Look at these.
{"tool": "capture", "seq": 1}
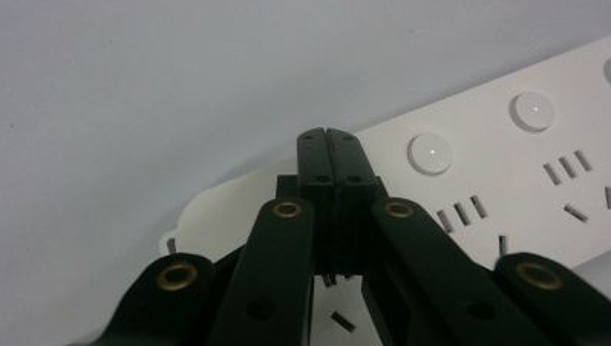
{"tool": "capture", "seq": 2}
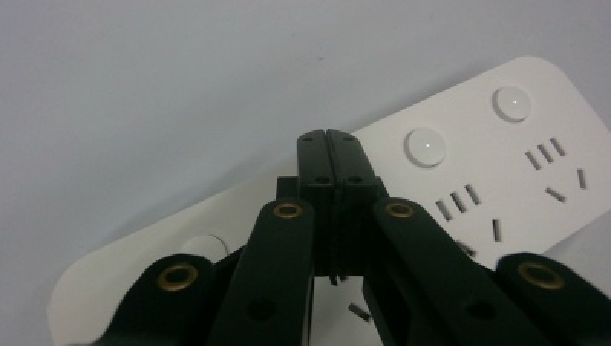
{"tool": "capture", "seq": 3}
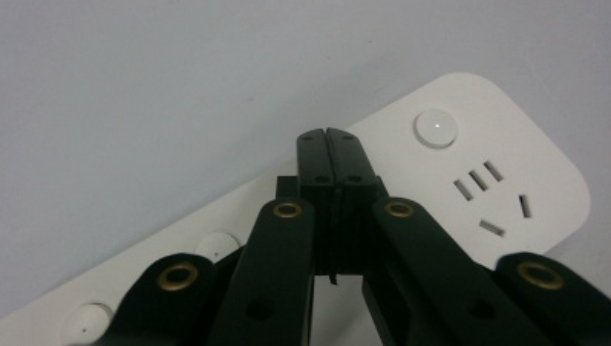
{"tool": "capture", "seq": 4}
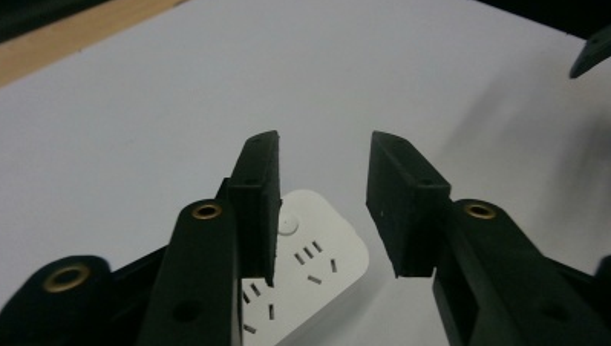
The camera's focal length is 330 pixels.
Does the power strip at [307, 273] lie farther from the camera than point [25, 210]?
Nope.
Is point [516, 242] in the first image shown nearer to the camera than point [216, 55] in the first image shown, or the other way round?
point [516, 242] in the first image shown
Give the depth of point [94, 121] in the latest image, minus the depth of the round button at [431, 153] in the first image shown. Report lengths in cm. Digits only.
17.3
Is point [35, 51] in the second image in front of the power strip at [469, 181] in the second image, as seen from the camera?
Nope.
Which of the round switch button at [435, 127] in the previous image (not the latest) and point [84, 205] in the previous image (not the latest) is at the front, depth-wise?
round switch button at [435, 127] in the previous image (not the latest)
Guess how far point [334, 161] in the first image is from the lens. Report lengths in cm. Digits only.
9.4
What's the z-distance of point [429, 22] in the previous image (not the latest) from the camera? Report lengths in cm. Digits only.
17.7
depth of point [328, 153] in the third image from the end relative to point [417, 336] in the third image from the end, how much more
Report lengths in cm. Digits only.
4.1
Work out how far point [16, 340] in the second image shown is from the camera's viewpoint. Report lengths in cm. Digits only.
11.8
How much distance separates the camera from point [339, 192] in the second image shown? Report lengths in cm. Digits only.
8.1
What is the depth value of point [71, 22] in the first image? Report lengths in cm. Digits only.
16.5
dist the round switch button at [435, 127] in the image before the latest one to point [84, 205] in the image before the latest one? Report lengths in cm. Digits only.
14.8
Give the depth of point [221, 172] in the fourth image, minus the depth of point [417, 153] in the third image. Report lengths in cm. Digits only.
14.8
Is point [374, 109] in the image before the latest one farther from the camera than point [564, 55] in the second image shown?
Nope.
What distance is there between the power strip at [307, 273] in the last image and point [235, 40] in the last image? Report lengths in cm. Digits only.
28.7
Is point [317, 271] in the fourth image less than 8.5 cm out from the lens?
Nope.
